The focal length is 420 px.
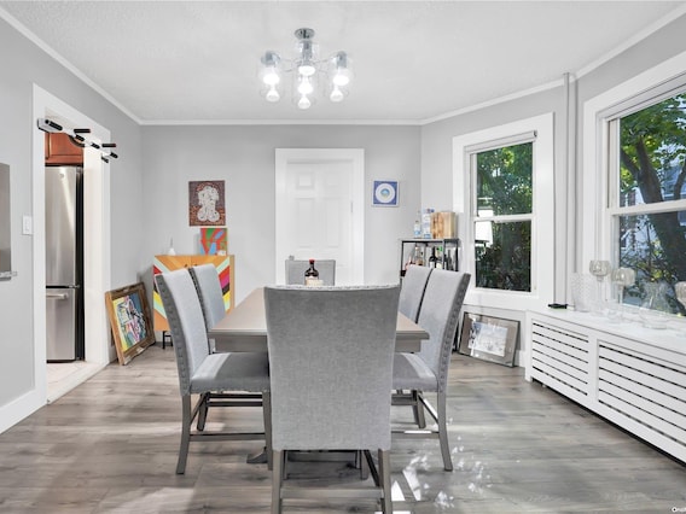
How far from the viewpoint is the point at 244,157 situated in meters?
4.60

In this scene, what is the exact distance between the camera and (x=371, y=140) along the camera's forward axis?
4643 millimetres

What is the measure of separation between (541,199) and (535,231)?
0.95 feet

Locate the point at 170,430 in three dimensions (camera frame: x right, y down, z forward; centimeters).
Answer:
(-102, 102, 243)

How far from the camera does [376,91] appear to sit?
3.73 metres

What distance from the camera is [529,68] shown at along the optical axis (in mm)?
3354

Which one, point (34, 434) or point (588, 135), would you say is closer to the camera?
point (34, 434)

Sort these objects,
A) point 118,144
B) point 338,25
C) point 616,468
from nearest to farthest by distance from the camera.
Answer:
point 616,468 < point 338,25 < point 118,144

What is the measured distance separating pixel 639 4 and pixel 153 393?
402 centimetres

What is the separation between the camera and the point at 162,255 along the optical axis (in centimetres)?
439

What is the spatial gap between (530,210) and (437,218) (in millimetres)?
860

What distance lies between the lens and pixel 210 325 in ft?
8.12

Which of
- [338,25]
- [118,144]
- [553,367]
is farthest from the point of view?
[118,144]

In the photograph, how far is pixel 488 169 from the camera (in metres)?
4.24

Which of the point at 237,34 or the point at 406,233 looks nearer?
the point at 237,34

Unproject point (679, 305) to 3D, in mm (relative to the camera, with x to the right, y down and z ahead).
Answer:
(2077, 303, 2656)

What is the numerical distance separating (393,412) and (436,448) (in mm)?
495

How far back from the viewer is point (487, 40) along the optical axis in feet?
9.40

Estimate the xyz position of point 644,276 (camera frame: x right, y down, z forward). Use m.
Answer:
(2.06, 0.14, 2.94)

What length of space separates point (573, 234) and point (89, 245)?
13.8 feet

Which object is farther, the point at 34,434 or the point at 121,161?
the point at 121,161

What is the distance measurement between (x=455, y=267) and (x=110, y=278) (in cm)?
336

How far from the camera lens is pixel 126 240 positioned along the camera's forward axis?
4166 millimetres
